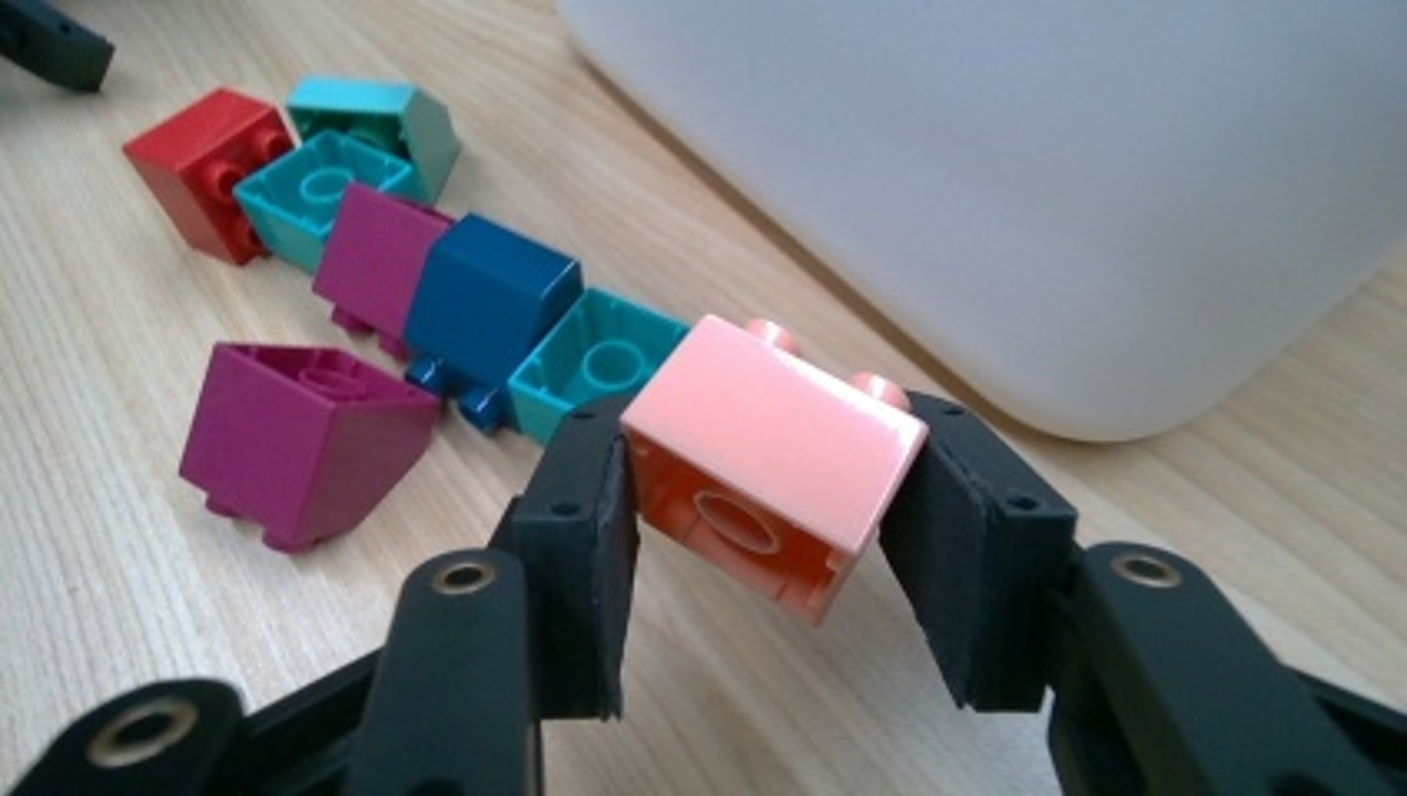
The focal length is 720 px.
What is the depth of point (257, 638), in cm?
13.6
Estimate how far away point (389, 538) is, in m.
0.149
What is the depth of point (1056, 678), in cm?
7.1
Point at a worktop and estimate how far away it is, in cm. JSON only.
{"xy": [97, 548], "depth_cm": 14.5}
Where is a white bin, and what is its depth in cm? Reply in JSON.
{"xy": [1030, 184], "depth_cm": 12.5}
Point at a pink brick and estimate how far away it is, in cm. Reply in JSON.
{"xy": [771, 456], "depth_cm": 8.4}
